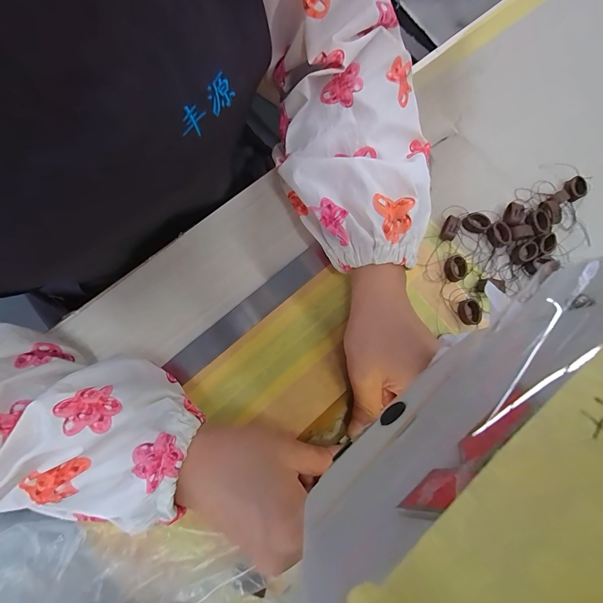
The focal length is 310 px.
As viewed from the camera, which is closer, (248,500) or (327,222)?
(248,500)

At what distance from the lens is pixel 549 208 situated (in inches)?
10.65

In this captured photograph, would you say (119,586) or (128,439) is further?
(119,586)

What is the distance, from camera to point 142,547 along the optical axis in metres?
0.206

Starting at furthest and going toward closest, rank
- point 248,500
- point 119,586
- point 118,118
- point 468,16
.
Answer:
point 468,16, point 119,586, point 248,500, point 118,118

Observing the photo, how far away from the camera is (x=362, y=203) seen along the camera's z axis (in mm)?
196

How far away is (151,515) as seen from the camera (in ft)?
0.544

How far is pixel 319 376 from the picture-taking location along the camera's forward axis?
244mm

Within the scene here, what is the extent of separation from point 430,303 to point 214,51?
226 millimetres

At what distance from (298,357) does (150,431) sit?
114 mm

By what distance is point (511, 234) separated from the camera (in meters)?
0.265

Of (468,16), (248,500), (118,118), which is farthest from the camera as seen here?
(468,16)

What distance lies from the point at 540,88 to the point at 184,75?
2.132 feet

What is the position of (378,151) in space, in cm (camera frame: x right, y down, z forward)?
(5.2, -10.2, 20.8)

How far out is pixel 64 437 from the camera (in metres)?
0.153

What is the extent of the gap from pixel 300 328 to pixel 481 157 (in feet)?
0.740

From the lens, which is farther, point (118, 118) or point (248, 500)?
point (248, 500)

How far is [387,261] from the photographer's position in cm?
20.5

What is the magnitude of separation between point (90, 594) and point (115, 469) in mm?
103

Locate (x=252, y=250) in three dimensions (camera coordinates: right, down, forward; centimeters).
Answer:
(-4.2, -4.4, 26.1)

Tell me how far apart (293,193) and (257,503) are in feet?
0.674

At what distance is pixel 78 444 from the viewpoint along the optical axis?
154 millimetres

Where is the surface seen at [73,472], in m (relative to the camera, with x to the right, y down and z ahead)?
(-0.119, 0.090, 0.160)
